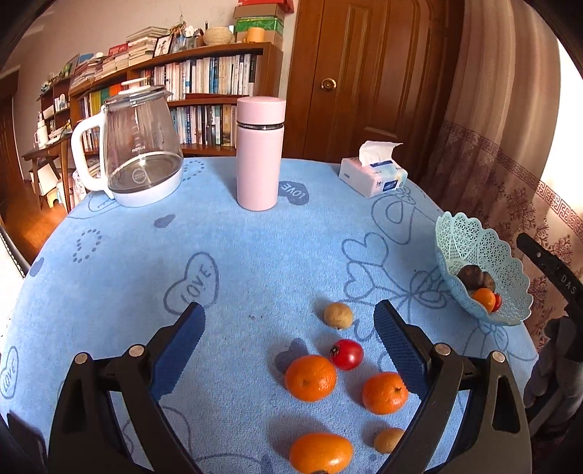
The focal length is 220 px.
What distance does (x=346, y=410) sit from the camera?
0.468 feet

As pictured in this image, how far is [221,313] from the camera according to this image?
0.661 ft

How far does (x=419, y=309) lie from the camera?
0.22 metres

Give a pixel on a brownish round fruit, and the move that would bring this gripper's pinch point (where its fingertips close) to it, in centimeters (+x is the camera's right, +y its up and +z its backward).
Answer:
(338,315), offset (4.5, -3.4, -6.2)

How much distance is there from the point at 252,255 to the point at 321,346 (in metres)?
0.13

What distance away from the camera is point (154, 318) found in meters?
0.18

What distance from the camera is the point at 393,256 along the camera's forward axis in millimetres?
287

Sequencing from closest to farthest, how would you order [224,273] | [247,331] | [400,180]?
1. [247,331]
2. [224,273]
3. [400,180]

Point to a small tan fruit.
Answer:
[388, 439]

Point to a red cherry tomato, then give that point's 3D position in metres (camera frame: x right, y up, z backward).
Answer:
(347, 353), at (0.048, -0.093, -0.164)

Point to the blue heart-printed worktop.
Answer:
(226, 255)

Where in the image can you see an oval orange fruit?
(320, 451)

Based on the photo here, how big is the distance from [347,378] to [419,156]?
123.2cm

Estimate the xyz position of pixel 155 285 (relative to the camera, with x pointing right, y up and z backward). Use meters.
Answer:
(-0.145, -0.049, -0.208)

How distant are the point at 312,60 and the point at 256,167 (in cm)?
96.4

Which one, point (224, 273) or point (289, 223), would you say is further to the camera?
point (289, 223)

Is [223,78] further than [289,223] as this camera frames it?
Yes

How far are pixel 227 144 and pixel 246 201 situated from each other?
85.3 centimetres

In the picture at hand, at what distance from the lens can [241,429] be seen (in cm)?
12.3

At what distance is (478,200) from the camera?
2.071 ft

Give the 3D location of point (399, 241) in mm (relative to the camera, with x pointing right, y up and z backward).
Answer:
(168, -2, -314)

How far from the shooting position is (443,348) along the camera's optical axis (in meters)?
0.06
